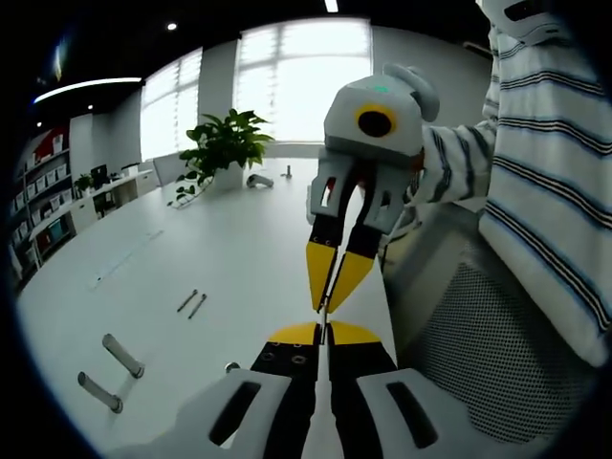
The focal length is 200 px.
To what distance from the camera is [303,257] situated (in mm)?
379

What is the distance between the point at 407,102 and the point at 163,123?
4.02 metres

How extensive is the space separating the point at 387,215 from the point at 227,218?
0.50 m

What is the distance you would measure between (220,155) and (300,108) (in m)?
1.85

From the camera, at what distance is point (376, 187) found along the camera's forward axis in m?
0.15

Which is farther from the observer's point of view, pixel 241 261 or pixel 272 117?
pixel 272 117

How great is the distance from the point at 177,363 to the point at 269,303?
159mm

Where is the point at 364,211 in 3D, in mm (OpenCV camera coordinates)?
(34, -17, 151)

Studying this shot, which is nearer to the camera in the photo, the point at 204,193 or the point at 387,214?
the point at 387,214

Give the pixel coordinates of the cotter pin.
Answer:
(324, 316)

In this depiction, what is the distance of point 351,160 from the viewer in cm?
15.8

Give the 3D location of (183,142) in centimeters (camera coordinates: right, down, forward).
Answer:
(-220.3, -148.7, 247.4)

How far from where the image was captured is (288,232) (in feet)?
1.53

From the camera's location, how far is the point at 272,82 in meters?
1.97

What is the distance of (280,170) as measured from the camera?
121.8cm

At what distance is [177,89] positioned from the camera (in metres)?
2.05

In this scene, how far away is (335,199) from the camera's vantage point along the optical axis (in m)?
0.15

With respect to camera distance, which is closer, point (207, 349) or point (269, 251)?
point (207, 349)
